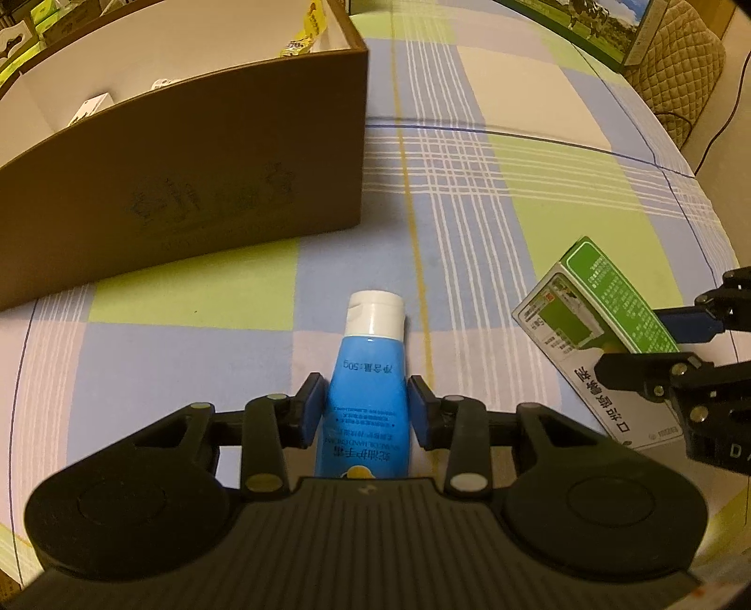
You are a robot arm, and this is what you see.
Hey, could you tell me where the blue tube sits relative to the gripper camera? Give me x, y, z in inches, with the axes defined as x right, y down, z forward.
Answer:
(0.0, 2.2, 5.2)
